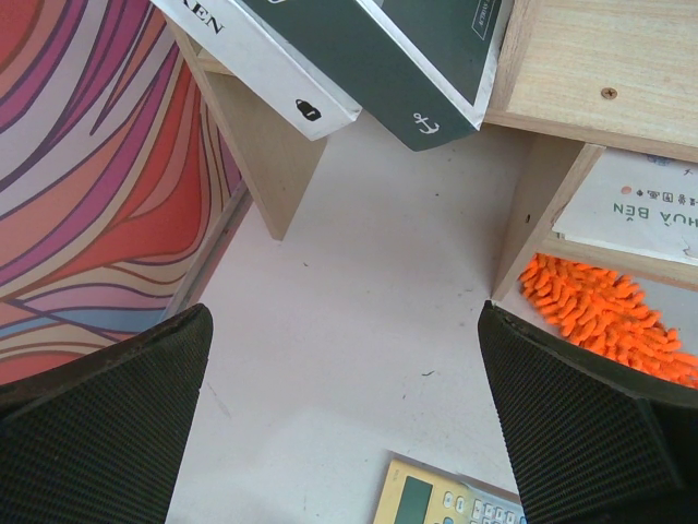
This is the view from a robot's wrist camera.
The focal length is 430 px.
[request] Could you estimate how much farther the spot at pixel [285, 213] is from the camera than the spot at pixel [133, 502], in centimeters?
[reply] 38.6
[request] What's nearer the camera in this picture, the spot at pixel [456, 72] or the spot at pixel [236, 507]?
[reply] spot at pixel [456, 72]
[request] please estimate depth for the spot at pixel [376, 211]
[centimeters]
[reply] 50.0
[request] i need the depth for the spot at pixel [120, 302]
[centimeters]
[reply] 44.9
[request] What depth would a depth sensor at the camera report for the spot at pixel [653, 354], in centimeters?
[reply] 37.3
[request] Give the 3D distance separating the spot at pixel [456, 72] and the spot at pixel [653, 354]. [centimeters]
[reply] 33.4
